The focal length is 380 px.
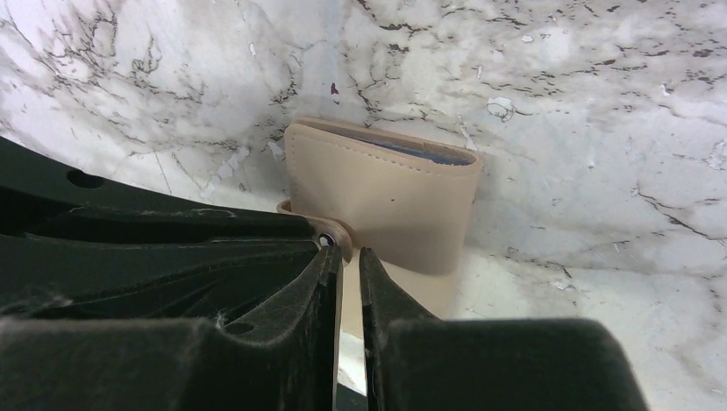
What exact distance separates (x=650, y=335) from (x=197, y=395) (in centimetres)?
16.3

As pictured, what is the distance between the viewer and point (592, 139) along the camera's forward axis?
0.375 feet

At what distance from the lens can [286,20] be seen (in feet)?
0.460

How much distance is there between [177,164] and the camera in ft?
0.718

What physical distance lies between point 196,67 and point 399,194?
11.3cm

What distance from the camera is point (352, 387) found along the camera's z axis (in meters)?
0.263

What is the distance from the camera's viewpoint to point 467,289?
168 millimetres

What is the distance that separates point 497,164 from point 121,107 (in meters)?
0.206

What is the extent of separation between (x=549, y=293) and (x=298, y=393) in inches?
4.66

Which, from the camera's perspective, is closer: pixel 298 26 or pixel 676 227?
pixel 676 227

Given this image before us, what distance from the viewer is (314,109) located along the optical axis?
0.155 m

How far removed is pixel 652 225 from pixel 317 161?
0.115 meters

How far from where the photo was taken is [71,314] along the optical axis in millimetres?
105

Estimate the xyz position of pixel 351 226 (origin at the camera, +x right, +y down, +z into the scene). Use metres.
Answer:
(-0.005, 0.009, 0.156)

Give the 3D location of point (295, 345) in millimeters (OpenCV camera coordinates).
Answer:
(-11, 24, 64)

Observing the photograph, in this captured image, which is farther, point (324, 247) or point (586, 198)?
point (324, 247)

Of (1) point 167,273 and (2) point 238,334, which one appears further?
(1) point 167,273

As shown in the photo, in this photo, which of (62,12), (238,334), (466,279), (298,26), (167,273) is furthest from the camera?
(62,12)

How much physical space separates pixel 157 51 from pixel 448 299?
175 millimetres

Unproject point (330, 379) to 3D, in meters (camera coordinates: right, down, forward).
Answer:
(-0.010, 0.054, 0.118)

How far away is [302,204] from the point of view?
0.162m

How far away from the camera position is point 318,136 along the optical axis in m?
0.142

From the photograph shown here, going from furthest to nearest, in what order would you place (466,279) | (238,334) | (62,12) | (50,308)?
(62,12), (466,279), (50,308), (238,334)
